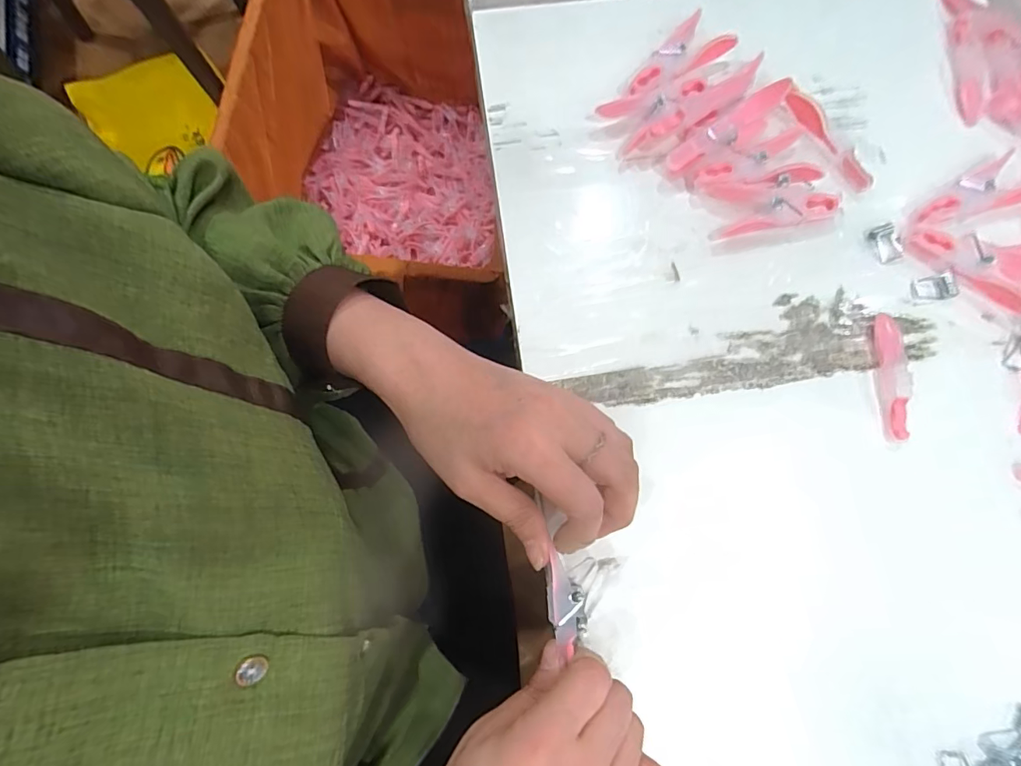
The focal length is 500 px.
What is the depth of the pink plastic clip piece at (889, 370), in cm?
29.0
